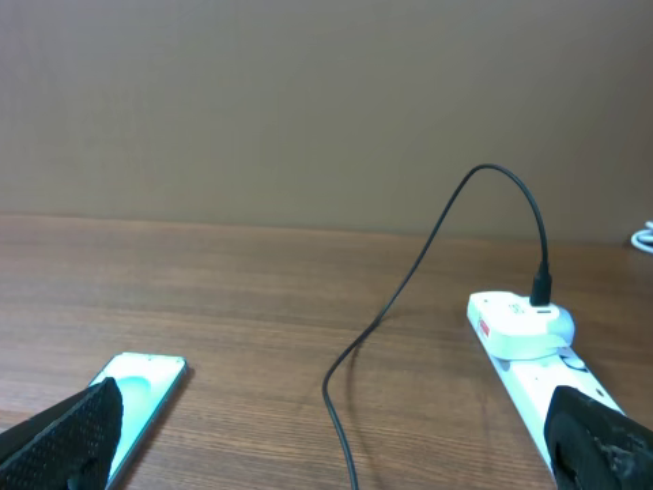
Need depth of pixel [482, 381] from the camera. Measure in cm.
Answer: 36.2 cm.
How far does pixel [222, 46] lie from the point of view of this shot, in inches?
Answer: 22.2 in.
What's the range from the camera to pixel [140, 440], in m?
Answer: 0.314 m.
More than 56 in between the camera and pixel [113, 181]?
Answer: Nope.
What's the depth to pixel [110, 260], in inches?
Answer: 22.4 in.
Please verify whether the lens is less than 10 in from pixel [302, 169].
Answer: Nope.
